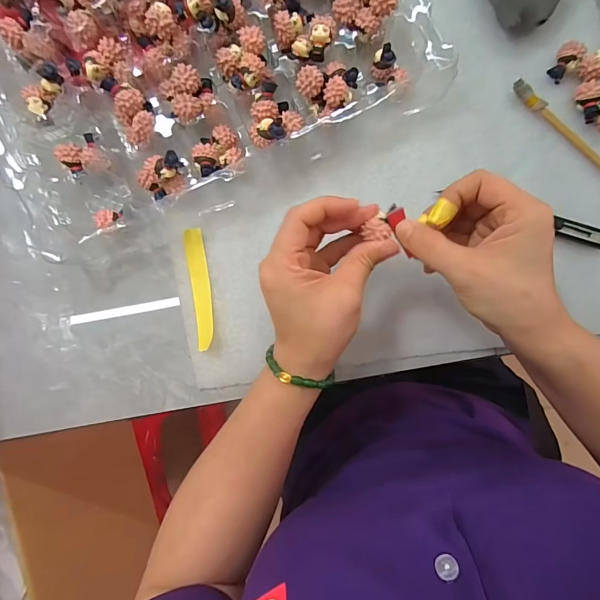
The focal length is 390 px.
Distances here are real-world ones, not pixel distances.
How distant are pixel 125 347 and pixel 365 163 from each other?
0.26 m

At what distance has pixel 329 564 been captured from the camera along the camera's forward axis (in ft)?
0.68

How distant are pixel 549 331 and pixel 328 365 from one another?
0.13 metres

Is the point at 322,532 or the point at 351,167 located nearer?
the point at 322,532

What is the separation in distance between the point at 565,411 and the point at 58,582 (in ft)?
1.59

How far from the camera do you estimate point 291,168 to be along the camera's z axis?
1.100 feet

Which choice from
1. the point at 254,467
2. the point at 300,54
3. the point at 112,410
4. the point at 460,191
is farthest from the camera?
the point at 112,410

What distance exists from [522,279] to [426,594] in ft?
0.54

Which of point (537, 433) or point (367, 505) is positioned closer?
point (367, 505)

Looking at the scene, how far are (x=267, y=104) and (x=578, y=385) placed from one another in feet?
0.94

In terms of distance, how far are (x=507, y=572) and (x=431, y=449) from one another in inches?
5.08

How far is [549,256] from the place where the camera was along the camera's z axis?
0.21m

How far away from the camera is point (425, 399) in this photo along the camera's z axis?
1.379 feet

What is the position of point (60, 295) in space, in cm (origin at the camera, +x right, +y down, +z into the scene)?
(-20.6, -0.4, 34.8)

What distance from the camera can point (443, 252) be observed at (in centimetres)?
22.3

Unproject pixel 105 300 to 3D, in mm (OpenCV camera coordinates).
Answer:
(-167, -1, 346)

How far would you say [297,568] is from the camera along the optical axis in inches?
8.37

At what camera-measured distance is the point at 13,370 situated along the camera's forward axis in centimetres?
35.4

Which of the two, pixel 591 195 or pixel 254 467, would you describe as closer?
pixel 254 467

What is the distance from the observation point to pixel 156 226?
34.2 cm

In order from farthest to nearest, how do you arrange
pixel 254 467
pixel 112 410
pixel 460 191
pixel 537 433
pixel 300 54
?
pixel 537 433 → pixel 112 410 → pixel 300 54 → pixel 254 467 → pixel 460 191

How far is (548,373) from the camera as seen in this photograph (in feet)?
0.76

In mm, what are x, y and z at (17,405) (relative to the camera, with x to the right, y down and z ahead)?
(-242, 90, 350)
